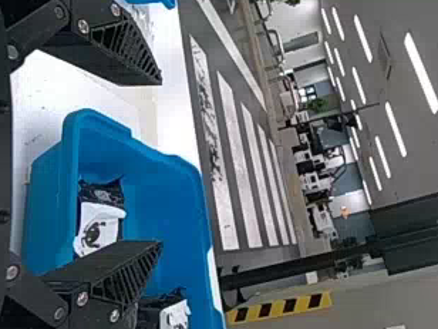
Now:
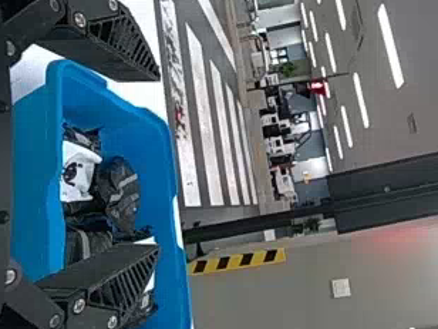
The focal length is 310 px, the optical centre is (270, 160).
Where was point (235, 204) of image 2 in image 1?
[274, 244]
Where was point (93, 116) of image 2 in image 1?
[115, 167]
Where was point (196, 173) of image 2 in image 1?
[233, 214]
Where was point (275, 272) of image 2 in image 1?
[321, 319]
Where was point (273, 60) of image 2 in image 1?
[302, 98]
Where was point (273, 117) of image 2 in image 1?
[306, 153]
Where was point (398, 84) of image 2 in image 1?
[434, 109]
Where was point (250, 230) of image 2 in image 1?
[292, 272]
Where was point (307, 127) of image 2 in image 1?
[342, 161]
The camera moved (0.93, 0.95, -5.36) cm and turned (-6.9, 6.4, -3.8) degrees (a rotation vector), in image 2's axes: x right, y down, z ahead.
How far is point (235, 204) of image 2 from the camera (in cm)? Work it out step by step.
In image 1: (274, 244)
Lens distortion: small
Without the rotation = (274, 244) rotated by (6.9, -6.4, 3.8) degrees = (235, 204)
Parallax in x = 235 - 235 = 0 px, too small to triangulate
Estimated depth: about 458.6 cm
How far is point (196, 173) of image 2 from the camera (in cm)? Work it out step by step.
In image 1: (233, 214)
Lens distortion: small
Without the rotation = (233, 214) rotated by (6.9, -6.4, 3.8) degrees = (196, 173)
Parallax in x = 196 - 196 = 0 px, too small to triangulate
Estimated depth: about 314.6 cm
